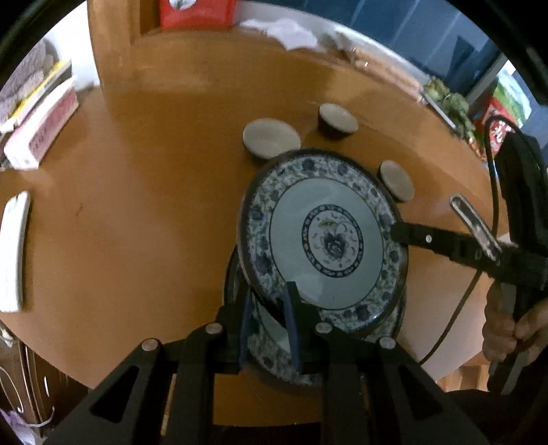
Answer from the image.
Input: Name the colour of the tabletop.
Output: Brown
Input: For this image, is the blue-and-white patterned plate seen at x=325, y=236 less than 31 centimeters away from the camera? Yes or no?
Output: yes
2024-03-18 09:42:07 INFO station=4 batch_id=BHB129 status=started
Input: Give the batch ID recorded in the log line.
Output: BHB129
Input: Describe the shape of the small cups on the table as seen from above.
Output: They look round.
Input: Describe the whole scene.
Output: A wooden table is seen from above, with a patterned plate held over another plate by black grippers. Three small cups sit nearby, and assorted items and packages lie around the table's edges. A person's hand is visible at the right, holding a black device.
